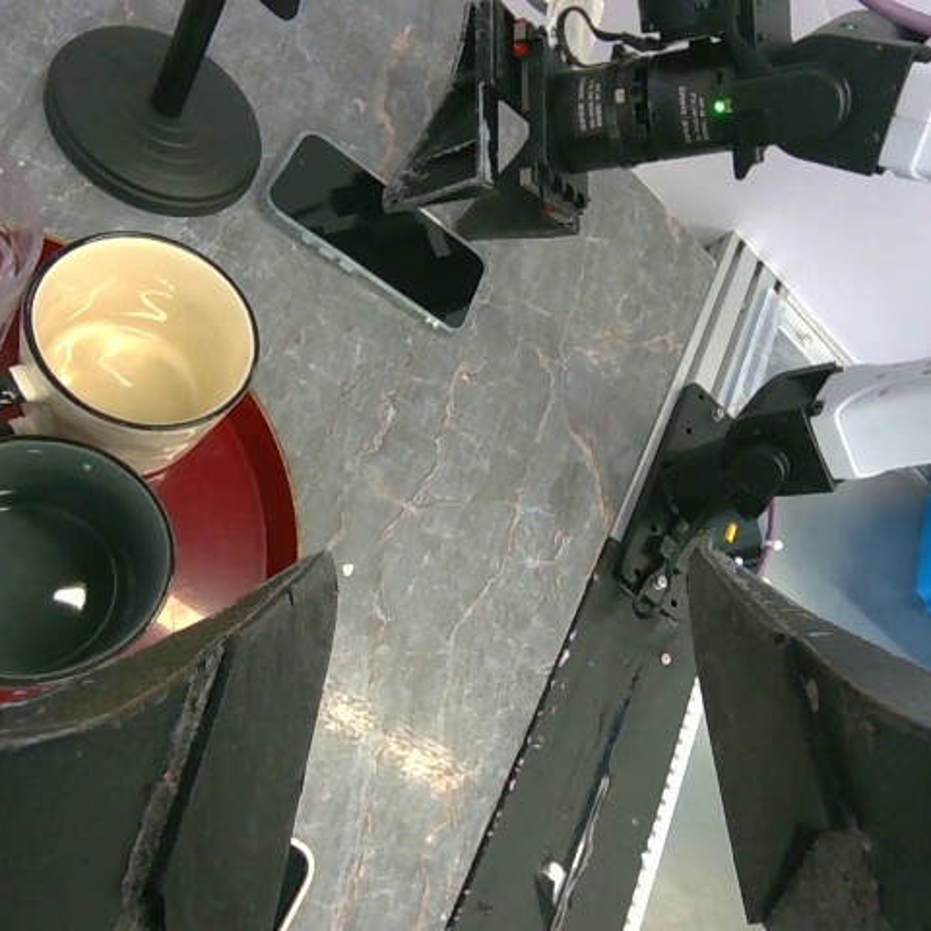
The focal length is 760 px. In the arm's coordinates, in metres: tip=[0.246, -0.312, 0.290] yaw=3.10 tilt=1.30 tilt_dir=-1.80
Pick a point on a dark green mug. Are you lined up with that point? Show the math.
Dark green mug: at (32, 553)
Going straight down, the gripper lands at: (205, 680)
Error right in the image ≈ -0.083 m
Error up in the image ≈ 0.048 m
Image right, in the arm's axes = (cos(yaw), sin(yaw)) = (cos(3.10), sin(3.10)) = (-0.999, 0.042)
Image up, in the arm's axes = (-sin(yaw), cos(yaw)) = (-0.042, -0.999)
Move = error right × image right + error up × image up = -0.083 × (-0.999, 0.042) + 0.048 × (-0.042, -0.999) = (0.081, -0.051) m
Target = tip + move = (0.246, -0.312) + (0.081, -0.051) = (0.327, -0.363) m
Length of the move = √(0.081² + (-0.051)²) = 0.096 m
Lined up (within 0.02 m)? 0.096 ≥ 0.02, so no
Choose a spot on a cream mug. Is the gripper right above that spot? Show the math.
Cream mug: at (140, 334)
Going straight down, the gripper lands at: (205, 680)
Error right in the image ≈ -0.059 m
Error up in the image ≈ 0.156 m
Image right, in the arm's axes = (cos(yaw), sin(yaw)) = (cos(3.10), sin(3.10)) = (-0.999, 0.042)
Image up, in the arm's axes = (-sin(yaw), cos(yaw)) = (-0.042, -0.999)
Move = error right × image right + error up × image up = -0.059 × (-0.999, 0.042) + 0.156 × (-0.042, -0.999) = (0.052, -0.158) m
Target = tip + move = (0.246, -0.312) + (0.052, -0.158) = (0.298, -0.470) m
Length of the move = √(0.052² + (-0.158)²) = 0.166 m
Lined up (within 0.02 m)? 0.166 ≥ 0.02, so no
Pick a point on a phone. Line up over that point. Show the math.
Phone: at (324, 194)
Going straight down, the gripper lands at: (205, 680)
Error right in the image ≈ 0.030 m
Error up in the image ≈ 0.297 m
Image right, in the arm's axes = (cos(yaw), sin(yaw)) = (cos(3.10), sin(3.10)) = (-0.999, 0.042)
Image up, in the arm's axes = (-sin(yaw), cos(yaw)) = (-0.042, -0.999)
Move = error right × image right + error up × image up = 0.030 × (-0.999, 0.042) + 0.297 × (-0.042, -0.999) = (-0.042, -0.295) m
Target = tip + move = (0.246, -0.312) + (-0.042, -0.295) = (0.204, -0.607) m
Length of the move = √((-0.042)² + (-0.295)²) = 0.298 m
Lined up before the move (within 0.02 m)? 0.298 ≥ 0.02, so no
